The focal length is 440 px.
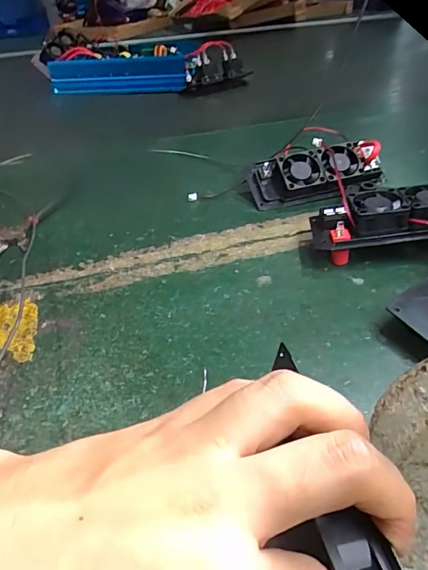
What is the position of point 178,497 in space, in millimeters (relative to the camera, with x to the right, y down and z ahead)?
(-11, 64, 134)

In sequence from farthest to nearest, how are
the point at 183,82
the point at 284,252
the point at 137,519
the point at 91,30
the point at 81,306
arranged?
the point at 91,30 > the point at 183,82 > the point at 284,252 > the point at 81,306 > the point at 137,519

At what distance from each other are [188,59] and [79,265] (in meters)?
0.611

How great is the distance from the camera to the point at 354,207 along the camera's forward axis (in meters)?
0.357

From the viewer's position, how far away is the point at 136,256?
1.285 ft

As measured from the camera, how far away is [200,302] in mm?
337

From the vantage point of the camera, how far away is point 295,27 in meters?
1.364

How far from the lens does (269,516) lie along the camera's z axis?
0.434ft

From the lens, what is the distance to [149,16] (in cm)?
136.2

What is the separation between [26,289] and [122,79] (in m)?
0.616

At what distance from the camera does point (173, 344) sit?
1.013 ft

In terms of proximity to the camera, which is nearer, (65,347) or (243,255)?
(65,347)

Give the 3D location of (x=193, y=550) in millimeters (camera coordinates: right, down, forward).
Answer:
(-6, 74, 123)

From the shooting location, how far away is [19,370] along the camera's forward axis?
0.974 ft

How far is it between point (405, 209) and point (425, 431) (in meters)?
0.234

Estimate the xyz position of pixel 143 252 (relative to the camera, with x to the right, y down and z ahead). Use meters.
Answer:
(-0.063, -0.029, 0.396)

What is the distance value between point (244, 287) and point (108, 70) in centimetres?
66.0

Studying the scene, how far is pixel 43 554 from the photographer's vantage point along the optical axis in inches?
4.79

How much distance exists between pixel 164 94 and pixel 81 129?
0.302 metres

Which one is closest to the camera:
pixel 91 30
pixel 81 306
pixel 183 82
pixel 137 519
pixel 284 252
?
pixel 137 519

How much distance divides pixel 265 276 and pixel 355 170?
0.171 meters

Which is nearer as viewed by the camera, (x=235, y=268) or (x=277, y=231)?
(x=235, y=268)

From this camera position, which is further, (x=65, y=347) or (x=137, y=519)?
(x=65, y=347)
